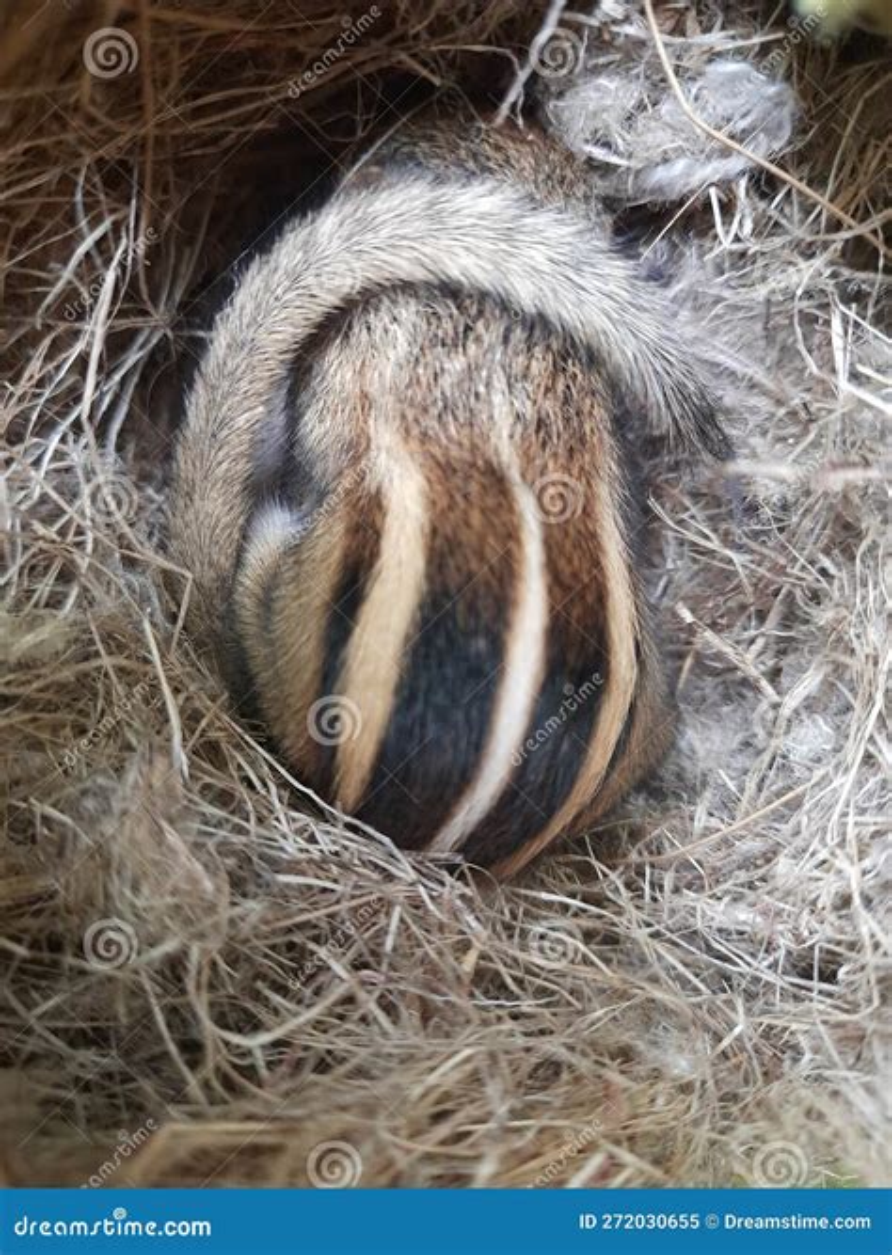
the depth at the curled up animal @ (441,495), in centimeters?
Around 21.0 centimeters.
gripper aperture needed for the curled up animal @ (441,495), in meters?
Roughly 0.067 meters.
